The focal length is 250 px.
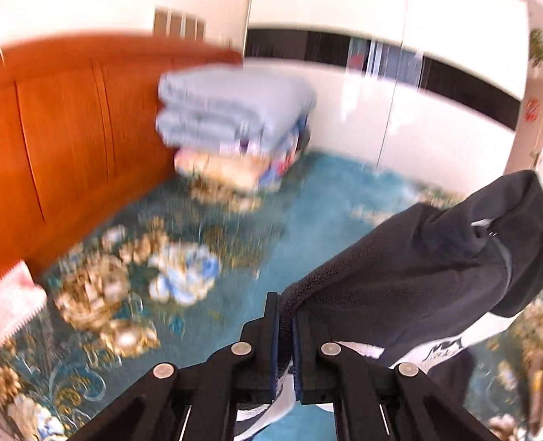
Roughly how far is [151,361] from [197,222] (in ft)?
1.49

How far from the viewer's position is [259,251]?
25.81 inches

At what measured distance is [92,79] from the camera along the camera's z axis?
1.626ft

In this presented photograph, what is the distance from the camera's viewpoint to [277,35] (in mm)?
1394

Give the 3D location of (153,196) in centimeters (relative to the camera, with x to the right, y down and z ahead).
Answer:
(-43.1, -9.0, 84.5)

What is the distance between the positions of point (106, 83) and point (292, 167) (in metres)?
0.92

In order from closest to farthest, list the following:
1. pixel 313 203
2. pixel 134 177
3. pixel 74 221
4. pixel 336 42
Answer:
pixel 74 221, pixel 134 177, pixel 313 203, pixel 336 42

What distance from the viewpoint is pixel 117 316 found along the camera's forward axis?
0.42m

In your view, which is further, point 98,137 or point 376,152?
point 376,152

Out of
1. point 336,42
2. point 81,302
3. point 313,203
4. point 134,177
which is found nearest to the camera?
point 81,302

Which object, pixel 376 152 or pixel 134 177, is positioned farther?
pixel 376 152

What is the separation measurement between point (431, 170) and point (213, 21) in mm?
1672

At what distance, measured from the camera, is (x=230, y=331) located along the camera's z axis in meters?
0.44

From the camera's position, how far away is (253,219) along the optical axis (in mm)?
786

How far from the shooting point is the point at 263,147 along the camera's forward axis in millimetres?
767

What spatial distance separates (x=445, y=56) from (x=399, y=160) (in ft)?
2.74

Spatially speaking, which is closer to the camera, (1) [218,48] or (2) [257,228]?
(2) [257,228]

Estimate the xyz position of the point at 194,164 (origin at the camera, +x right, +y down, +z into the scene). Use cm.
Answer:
(-29.7, -21.6, 92.8)

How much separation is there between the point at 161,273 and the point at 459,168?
1834 mm

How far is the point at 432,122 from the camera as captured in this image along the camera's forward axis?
1.32 meters

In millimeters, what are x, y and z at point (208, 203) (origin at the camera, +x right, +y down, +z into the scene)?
(-217, -60, 845)

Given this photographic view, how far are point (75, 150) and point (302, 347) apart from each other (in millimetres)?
739

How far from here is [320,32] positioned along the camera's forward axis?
4.290 feet
